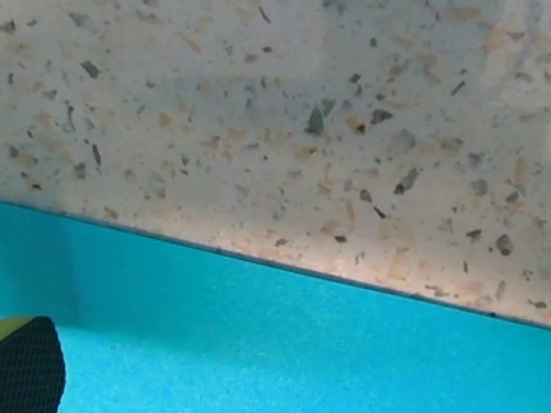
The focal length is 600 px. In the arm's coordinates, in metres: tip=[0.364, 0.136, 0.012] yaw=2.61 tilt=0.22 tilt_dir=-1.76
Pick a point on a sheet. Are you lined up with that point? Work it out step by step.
Sheet: pixel (303, 378)
Where the gripper would land: (345, 331)
Offset right in the picture ≈ -0.007 m
Offset up in the picture ≈ -0.010 m
Picture right, in the arm's axes = (cos(yaw), sin(yaw)) = (cos(2.61), sin(2.61)) = (-0.862, 0.507)
Picture up, in the arm's axes = (-sin(yaw), cos(yaw)) = (-0.507, -0.862)
Move = offset right × picture right + offset up × picture up = -0.007 × (-0.862, 0.507) + (-0.010) × (-0.507, -0.862) = (0.011, 0.005) m
New position = tip + move = (0.364, 0.136) + (0.011, 0.005) = (0.375, 0.141) m
Length of the move = √(0.011² + 0.005²) = 0.012 m
Lined up (within 0.02 m)? 0.012 < 0.02, so yes
